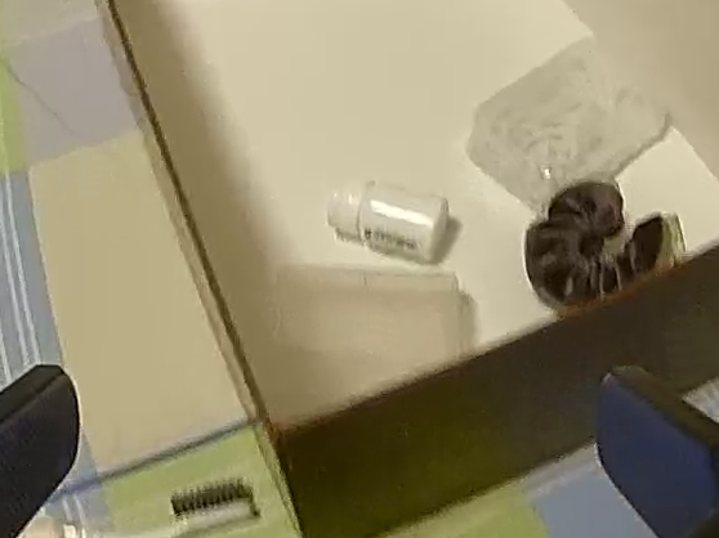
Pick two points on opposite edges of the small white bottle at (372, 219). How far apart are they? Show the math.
True span ≈ 5.3 cm
Opposite edges: (327, 210), (448, 235)
Apparent span = √((448 - 327)² + (235 - 210)²) = 124 px
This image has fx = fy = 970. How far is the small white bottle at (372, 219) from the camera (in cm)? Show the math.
Distance from the camera = focal length × true span / apparent span = 970 × 5.3 / 124 = 41.5 cm
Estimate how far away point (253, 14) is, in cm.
53.1
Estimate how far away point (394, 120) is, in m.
0.475
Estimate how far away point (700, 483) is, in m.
0.102
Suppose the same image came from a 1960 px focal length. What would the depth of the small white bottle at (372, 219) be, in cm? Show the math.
Distance from the camera = focal length × true span / apparent span = 1960 × 5.3 / 124 = 83.8 cm
